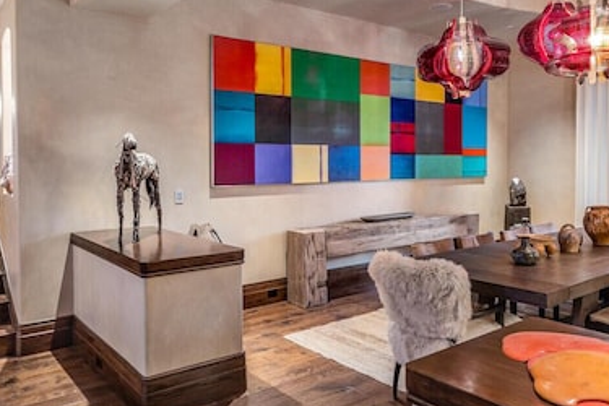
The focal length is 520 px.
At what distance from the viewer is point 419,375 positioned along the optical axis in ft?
4.33

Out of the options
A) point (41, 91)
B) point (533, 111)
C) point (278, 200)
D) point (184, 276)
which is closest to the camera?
point (184, 276)

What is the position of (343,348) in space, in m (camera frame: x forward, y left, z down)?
(4.12, -0.30, 1.12)

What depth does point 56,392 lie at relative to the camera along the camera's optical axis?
10.7ft

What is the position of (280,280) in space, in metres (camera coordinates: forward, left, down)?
(5.39, 0.26, 0.78)

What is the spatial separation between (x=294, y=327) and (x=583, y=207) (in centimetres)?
444

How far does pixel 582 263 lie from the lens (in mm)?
3343

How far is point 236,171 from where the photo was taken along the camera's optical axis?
198 inches

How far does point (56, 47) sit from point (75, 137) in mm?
684

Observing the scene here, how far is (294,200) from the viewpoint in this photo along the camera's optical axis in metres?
5.50

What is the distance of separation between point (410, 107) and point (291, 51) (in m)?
1.89

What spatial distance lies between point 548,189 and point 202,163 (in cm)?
505

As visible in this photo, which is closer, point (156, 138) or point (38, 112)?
point (38, 112)

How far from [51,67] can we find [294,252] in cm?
276

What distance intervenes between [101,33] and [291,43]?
80.2 inches

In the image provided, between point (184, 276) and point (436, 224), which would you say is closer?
point (184, 276)

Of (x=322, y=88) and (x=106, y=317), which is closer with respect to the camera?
(x=106, y=317)

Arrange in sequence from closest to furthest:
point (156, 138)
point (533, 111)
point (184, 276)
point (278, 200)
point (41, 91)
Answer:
point (184, 276), point (41, 91), point (156, 138), point (278, 200), point (533, 111)

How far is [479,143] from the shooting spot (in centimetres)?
739

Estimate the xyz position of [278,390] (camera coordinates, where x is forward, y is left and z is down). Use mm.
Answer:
(3385, 171, 1187)

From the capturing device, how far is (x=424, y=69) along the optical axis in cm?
400

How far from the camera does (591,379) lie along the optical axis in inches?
49.1

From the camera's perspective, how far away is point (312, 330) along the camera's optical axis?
4.55 m
